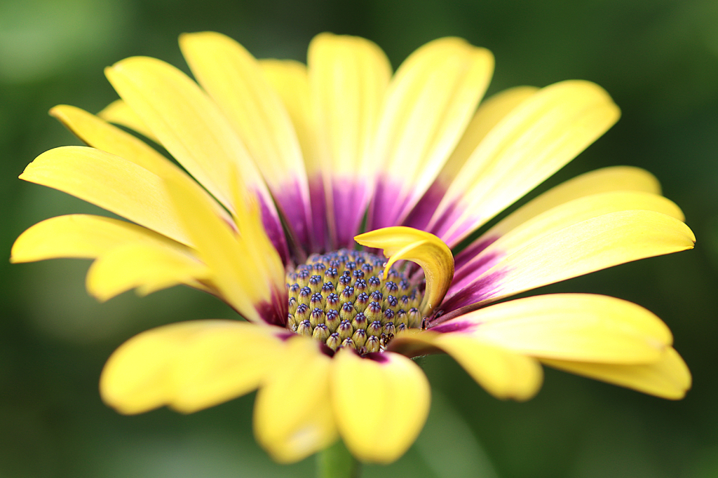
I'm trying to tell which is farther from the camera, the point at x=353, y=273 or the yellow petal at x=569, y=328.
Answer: the point at x=353, y=273
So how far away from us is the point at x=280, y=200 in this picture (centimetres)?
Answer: 10.0 cm
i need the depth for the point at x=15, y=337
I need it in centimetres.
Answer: 10.4 cm
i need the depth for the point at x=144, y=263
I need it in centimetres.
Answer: 6.7 cm
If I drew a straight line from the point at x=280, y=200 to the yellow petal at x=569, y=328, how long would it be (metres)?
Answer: 0.041 m
